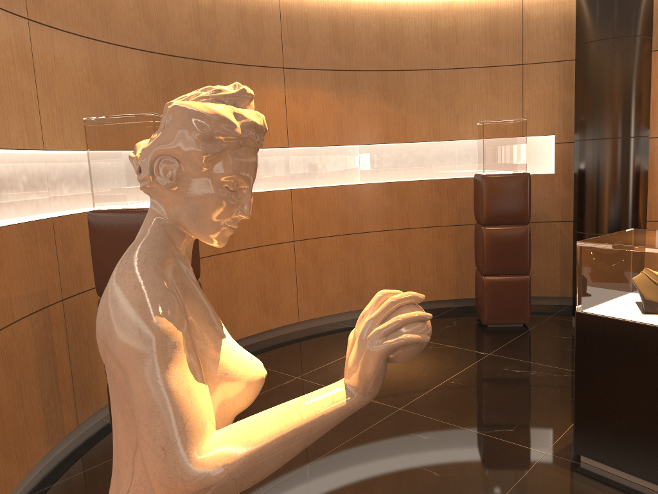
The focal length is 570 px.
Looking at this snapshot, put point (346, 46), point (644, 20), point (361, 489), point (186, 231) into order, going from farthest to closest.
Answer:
point (346, 46)
point (644, 20)
point (361, 489)
point (186, 231)

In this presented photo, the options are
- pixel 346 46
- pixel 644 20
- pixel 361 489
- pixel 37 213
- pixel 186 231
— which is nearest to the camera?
pixel 186 231

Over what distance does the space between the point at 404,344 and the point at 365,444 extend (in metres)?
2.84

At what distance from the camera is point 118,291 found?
0.80 metres

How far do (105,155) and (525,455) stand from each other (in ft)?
9.39

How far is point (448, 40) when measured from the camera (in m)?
5.97

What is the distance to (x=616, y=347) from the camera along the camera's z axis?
2.86 metres

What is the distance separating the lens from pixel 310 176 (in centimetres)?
570

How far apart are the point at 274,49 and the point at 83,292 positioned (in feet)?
9.49

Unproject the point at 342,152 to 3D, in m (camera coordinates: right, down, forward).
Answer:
(0.14, -0.97, 5.85)

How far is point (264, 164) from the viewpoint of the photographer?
538 cm

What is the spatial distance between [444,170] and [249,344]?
277cm

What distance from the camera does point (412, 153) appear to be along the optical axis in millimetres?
6096

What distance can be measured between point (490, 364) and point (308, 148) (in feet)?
8.72

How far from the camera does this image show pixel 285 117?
5.48 m

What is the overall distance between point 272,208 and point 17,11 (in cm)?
276

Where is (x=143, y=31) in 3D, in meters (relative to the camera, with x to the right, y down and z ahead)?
(-1.40, -1.63, 4.31)

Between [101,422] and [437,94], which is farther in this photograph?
[437,94]

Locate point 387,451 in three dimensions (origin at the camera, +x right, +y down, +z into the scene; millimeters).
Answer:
(345, 1200, 3342)

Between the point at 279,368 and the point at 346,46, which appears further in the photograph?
the point at 346,46

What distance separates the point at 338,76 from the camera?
5734 mm

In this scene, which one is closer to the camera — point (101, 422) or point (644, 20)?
point (101, 422)

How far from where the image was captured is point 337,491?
297 cm
